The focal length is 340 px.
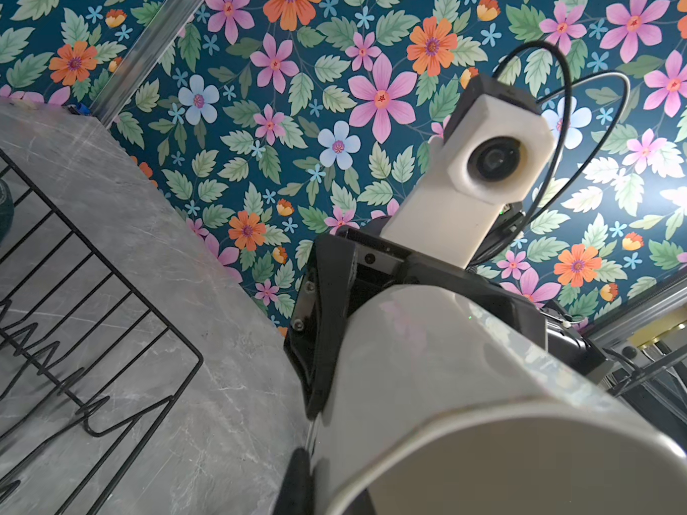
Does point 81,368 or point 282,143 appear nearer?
point 81,368

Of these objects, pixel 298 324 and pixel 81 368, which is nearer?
pixel 298 324

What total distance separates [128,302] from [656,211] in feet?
3.186

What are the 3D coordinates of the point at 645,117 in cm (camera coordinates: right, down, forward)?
(55.6, -24.1, 65.8)

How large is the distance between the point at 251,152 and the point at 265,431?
20.50 inches

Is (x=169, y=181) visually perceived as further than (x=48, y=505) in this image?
Yes

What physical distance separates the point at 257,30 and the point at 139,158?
36.4cm

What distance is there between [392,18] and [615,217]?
1.888 feet

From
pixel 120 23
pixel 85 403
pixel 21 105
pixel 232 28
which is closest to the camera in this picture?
pixel 85 403

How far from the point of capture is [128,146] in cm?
74.5

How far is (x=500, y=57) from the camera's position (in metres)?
0.653

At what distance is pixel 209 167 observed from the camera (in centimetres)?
74.5

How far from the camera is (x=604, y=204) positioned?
0.706m

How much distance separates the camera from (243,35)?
676 mm

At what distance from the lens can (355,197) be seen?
2.422 feet

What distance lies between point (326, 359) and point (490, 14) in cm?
72.9

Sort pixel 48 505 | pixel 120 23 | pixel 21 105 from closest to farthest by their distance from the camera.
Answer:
pixel 48 505, pixel 21 105, pixel 120 23

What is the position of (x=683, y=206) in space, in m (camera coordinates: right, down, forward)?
(0.667, -0.092, 0.696)

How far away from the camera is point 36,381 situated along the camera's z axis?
31.9 centimetres

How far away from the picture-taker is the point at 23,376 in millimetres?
313

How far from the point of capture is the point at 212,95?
0.708 metres

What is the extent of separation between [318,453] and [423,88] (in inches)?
27.75

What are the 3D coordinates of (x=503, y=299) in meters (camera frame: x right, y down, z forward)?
(0.081, 0.020, 0.174)
